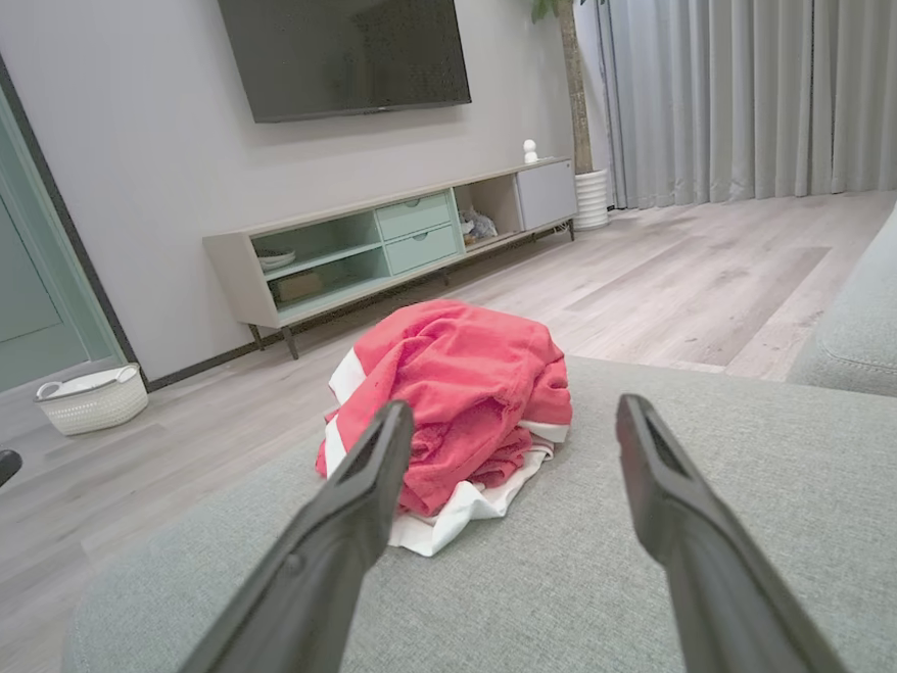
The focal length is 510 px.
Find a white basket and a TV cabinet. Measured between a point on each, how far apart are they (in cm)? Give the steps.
White basket: at (88, 396), depth ≈ 166.0 cm
TV cabinet: at (382, 243), depth ≈ 219.5 cm
Difference in the image plane ≈ 107.8 cm
Depth difference = 219.5 − 166.0 = 53.5 cm
Total distance = √(difference in the image plane² + depth difference²) = √(107.8² + 53.5²) = 120.3 cm
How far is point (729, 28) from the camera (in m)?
3.091
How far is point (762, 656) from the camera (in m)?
0.058
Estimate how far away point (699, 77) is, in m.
3.315
